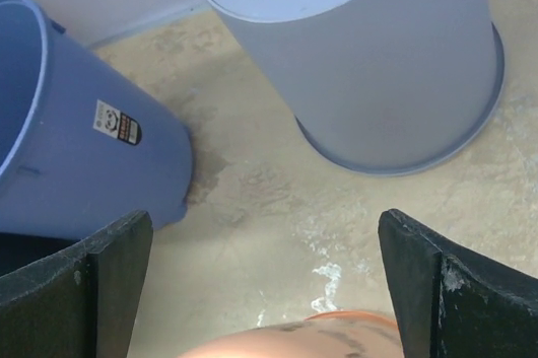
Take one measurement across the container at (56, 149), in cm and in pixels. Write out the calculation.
True span ≈ 22.1 cm
Edge pixels: (33, 235), (44, 12)
Span in the image = √((44 - 33)² + (235 - 12)²) = 223 px
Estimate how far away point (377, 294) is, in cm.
46.2
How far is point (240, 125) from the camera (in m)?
0.602
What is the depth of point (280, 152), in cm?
56.2
